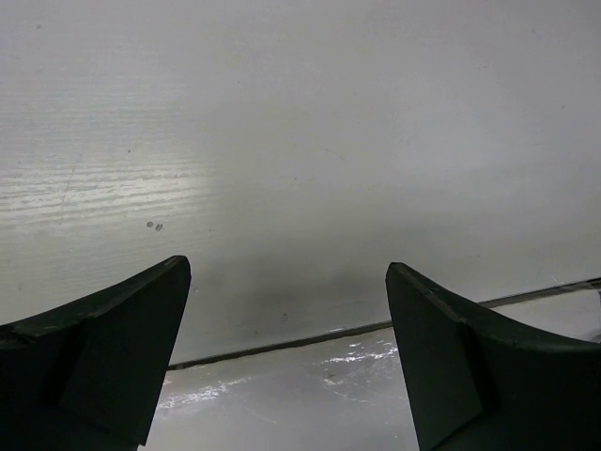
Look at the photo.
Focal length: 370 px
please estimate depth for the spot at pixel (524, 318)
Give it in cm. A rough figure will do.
27 cm.
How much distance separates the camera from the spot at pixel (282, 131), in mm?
234 mm.
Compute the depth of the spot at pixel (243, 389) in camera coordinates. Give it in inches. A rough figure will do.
9 in.
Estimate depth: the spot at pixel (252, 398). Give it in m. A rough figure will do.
0.23 m.
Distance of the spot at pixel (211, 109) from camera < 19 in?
Yes.
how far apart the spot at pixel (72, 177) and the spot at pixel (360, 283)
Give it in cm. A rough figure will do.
18 cm.
